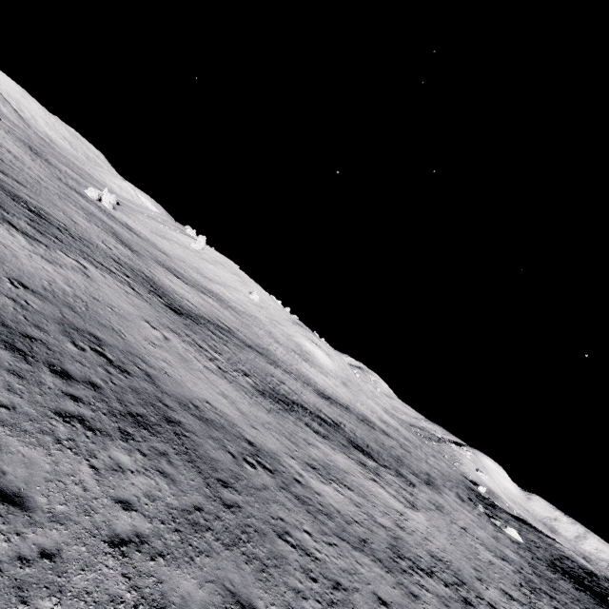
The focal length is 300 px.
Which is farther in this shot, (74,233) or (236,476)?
(74,233)

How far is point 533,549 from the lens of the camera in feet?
175

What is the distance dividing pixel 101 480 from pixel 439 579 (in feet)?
61.4

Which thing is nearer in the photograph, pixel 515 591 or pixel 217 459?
pixel 217 459

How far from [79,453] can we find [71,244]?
2471cm

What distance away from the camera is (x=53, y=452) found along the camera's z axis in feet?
24.8

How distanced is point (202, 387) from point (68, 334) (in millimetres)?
7267

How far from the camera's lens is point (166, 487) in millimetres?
9070

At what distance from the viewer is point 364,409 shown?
245 ft

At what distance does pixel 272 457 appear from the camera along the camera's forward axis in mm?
15938

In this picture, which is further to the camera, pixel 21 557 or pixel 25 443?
pixel 25 443

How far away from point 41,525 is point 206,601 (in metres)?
3.90

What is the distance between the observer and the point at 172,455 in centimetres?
1057

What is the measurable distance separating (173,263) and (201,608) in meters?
65.3

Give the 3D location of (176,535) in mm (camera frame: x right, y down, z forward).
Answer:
(-3303, 5956, 7859)

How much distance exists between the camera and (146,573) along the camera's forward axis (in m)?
6.52

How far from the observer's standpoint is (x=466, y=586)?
18.5 m

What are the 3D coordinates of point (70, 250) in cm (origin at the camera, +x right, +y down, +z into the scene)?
(-1857, -427, 2420)

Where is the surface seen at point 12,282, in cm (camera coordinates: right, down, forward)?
(-1301, -100, 1359)

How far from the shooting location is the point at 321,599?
30.6ft

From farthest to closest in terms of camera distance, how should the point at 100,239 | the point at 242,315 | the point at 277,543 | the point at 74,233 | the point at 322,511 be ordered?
the point at 242,315
the point at 100,239
the point at 74,233
the point at 322,511
the point at 277,543

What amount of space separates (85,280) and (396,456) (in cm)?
4529

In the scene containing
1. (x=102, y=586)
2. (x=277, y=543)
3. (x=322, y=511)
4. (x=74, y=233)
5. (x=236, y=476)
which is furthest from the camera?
(x=74, y=233)
